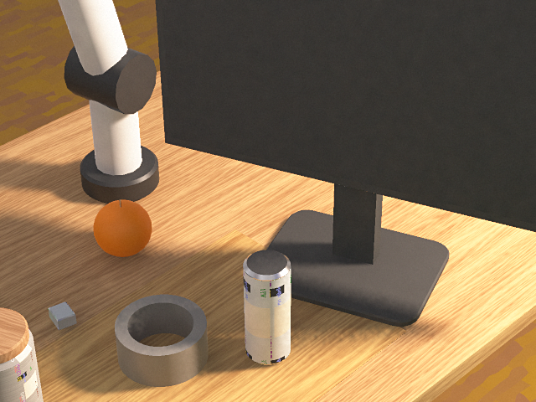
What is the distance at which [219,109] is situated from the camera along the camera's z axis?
5.056 ft

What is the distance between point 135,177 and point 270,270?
1.267 ft

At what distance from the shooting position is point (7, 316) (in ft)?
4.30

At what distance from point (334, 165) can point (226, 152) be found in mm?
146

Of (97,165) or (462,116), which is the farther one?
(97,165)

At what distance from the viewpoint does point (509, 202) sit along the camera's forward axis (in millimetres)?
1442

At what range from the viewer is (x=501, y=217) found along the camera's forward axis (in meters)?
1.46

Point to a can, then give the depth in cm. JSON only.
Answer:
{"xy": [267, 306], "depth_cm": 140.3}

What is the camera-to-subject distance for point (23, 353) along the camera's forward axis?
1290mm

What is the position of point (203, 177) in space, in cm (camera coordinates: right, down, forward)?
(-9.1, -3.3, 177.0)

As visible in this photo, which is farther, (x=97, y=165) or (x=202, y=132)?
(x=97, y=165)

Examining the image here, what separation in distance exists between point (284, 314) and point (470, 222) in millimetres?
373

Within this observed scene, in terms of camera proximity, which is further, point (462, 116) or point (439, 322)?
point (439, 322)

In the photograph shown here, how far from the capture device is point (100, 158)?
170.7cm

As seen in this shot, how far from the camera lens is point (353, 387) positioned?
56.32 inches

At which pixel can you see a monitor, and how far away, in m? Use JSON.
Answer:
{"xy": [362, 125], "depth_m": 1.467}

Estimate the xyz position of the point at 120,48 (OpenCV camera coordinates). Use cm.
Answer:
(-18.8, -19.4, 160.5)

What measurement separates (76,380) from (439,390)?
416 mm

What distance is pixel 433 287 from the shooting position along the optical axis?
1559 millimetres
